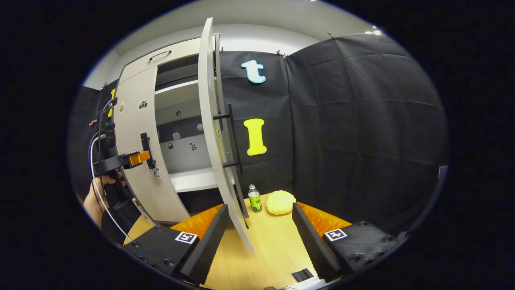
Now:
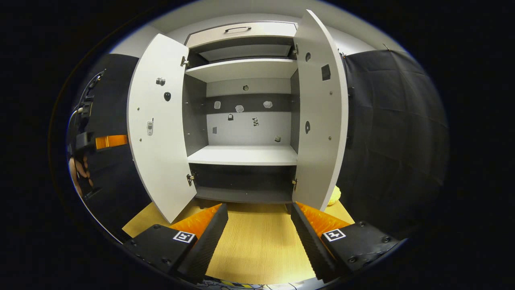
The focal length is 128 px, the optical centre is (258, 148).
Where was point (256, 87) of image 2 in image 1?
[188, 111]
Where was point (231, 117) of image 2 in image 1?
[171, 146]
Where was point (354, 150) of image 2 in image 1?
[306, 151]
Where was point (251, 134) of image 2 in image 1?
[192, 158]
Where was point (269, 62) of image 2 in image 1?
[186, 87]
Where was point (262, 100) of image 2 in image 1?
[196, 123]
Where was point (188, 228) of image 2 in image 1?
on the gripper
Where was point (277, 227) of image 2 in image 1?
[236, 242]
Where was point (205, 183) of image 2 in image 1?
hidden
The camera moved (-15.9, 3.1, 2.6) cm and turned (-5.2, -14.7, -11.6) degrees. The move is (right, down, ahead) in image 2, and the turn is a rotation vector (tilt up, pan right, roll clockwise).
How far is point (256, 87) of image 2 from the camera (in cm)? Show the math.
Match in image 1: (188, 111)
Lens distortion: too large to triangulate
Estimated depth ≈ 63.9 cm
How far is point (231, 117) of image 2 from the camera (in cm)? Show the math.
Match in image 1: (171, 146)
Lens distortion: too large to triangulate
Estimated depth ≈ 69.6 cm
